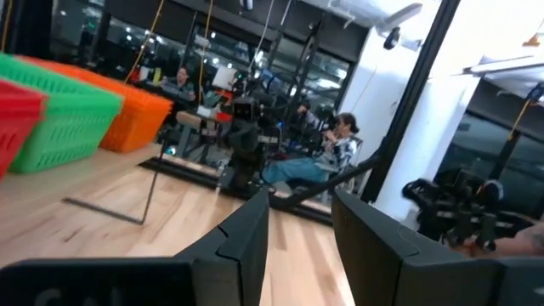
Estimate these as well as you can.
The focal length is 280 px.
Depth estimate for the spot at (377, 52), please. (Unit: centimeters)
It's roughly 446.6 centimeters from the lens.

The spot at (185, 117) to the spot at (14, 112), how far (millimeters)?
The distance is about 1880 millimeters.

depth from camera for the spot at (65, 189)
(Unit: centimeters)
Somewhere near 23.4 centimeters.

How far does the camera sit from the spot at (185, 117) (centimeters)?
I'd say 197.7 centimeters.

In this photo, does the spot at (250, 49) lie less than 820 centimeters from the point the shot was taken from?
yep

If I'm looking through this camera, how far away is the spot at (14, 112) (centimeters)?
17.4 centimeters or so.

